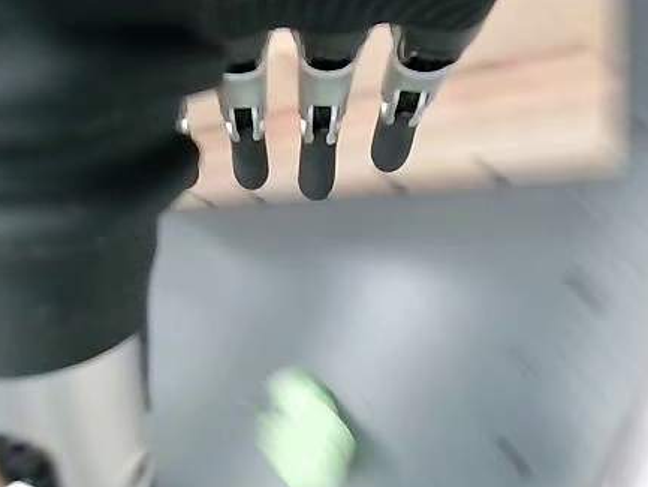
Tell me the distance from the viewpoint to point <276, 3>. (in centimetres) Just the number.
6.5

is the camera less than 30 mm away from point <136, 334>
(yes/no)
no

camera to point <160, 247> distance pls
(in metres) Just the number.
0.509

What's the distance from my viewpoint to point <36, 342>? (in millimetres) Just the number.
61

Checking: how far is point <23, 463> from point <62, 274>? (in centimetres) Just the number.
3.9

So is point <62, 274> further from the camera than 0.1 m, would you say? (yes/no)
no

